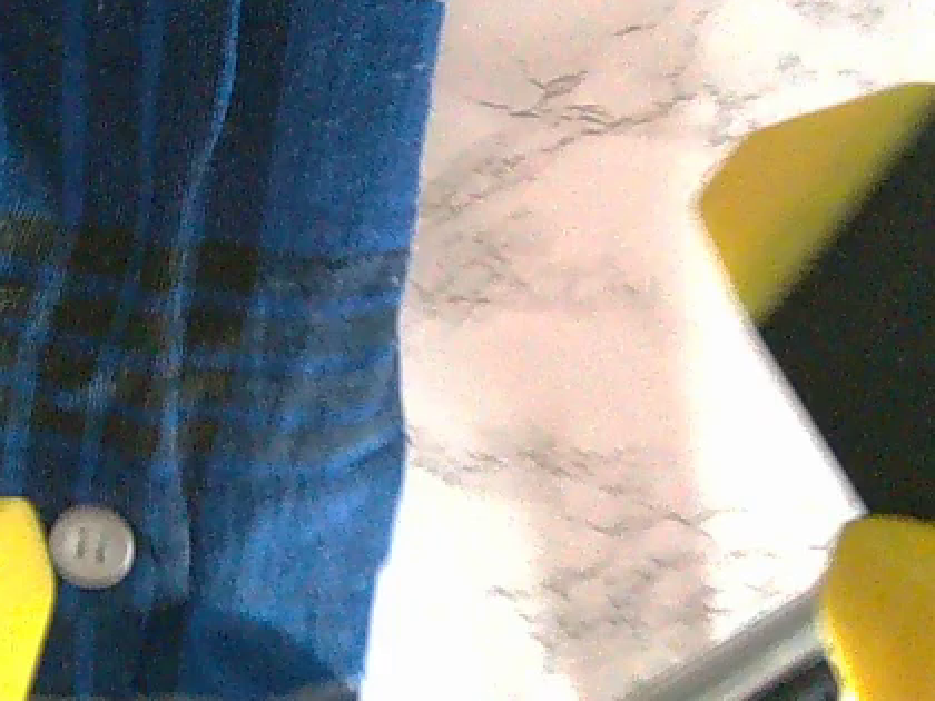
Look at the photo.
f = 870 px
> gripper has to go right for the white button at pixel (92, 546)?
nope
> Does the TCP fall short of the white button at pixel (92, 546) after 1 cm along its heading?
yep
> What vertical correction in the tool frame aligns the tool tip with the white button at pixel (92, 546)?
down: 2.5 cm
